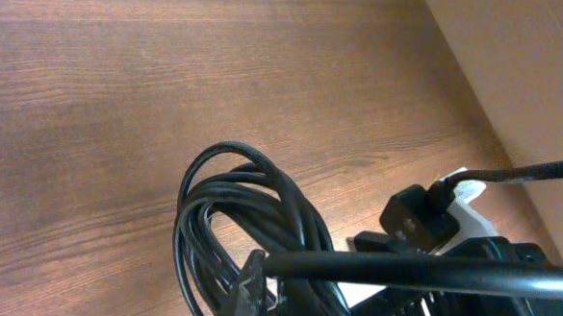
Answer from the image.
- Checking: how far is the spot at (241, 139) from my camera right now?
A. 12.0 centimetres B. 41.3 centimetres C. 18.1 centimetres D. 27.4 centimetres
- B
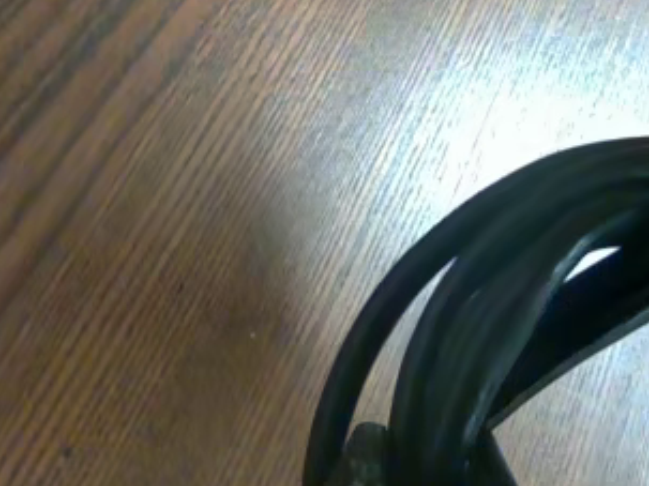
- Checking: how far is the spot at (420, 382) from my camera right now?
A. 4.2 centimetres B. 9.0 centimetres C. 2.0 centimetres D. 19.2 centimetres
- B
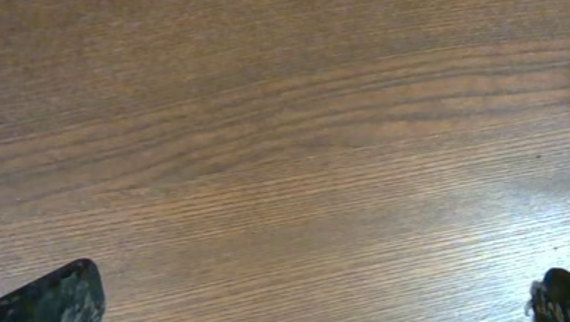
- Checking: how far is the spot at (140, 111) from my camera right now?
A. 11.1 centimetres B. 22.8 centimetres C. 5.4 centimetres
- B
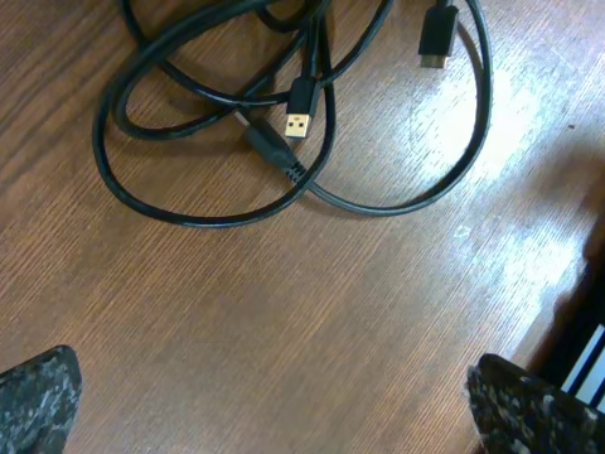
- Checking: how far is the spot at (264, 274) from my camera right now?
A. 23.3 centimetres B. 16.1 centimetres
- A
